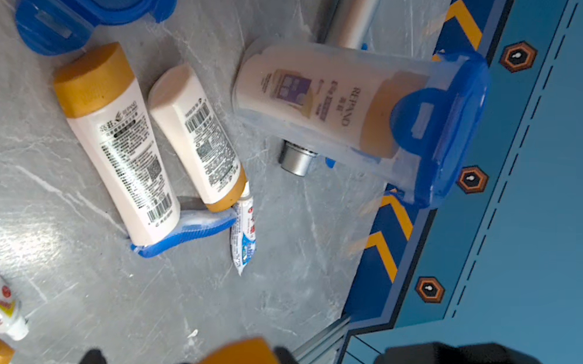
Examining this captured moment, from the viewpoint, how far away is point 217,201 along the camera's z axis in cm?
29.6

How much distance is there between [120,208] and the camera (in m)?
0.219

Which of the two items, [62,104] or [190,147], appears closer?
[62,104]

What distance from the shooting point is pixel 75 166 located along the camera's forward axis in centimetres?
19.9

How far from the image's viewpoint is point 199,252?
0.336 m

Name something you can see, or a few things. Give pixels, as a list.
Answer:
- lidded clear cup (356,106)

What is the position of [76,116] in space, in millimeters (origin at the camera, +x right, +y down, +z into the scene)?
(-104, -30, 171)

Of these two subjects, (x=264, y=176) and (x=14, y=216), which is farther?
(x=264, y=176)

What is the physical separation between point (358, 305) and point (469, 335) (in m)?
0.184

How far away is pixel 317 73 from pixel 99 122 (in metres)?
0.147

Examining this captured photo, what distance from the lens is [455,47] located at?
0.773 meters

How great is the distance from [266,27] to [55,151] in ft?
0.621

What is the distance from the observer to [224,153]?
27.3 centimetres

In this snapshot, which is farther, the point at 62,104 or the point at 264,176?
the point at 264,176

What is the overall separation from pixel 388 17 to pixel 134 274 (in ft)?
1.361

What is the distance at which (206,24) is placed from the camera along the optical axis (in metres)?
0.250

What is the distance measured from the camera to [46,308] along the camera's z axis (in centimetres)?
21.6

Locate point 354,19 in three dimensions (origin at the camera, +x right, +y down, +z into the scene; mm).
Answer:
(53, -137, 366)
